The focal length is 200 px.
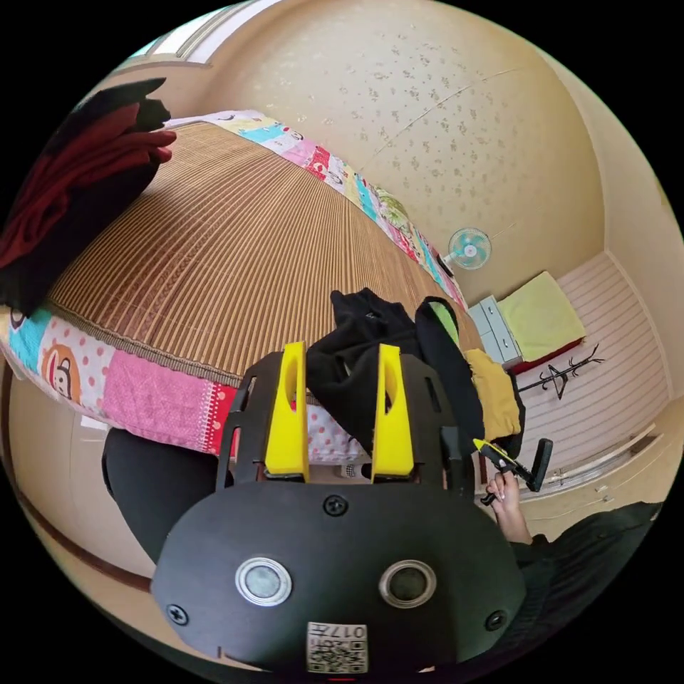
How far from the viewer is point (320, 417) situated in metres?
0.269

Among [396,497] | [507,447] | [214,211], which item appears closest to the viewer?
[396,497]

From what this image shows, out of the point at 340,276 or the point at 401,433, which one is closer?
the point at 401,433

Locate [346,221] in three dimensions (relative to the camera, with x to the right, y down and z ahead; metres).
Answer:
(0.006, -0.446, 0.625)

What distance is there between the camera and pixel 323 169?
789 mm

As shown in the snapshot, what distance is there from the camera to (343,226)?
23.29 inches

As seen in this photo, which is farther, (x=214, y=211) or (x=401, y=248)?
(x=401, y=248)

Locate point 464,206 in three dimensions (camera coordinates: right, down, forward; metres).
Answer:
(1.066, -1.272, 1.331)

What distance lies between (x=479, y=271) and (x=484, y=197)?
36.31 inches

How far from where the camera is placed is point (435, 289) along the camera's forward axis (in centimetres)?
105.6

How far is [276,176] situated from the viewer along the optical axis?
467 mm

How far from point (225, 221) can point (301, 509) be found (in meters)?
0.426

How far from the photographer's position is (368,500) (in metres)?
0.046

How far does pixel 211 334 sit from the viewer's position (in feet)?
0.696

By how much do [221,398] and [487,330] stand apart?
2.757 metres

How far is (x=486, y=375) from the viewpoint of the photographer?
0.612 m

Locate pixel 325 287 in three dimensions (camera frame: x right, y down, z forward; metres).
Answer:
(-0.039, -0.126, 0.399)

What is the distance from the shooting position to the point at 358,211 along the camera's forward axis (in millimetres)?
769

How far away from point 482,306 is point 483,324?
27.0 centimetres

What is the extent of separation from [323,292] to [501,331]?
252.7 cm

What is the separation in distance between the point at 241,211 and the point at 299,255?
159mm

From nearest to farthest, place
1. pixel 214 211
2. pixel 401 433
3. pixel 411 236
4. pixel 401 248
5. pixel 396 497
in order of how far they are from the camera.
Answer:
pixel 396 497 → pixel 401 433 → pixel 214 211 → pixel 401 248 → pixel 411 236

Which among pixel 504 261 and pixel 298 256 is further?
pixel 504 261
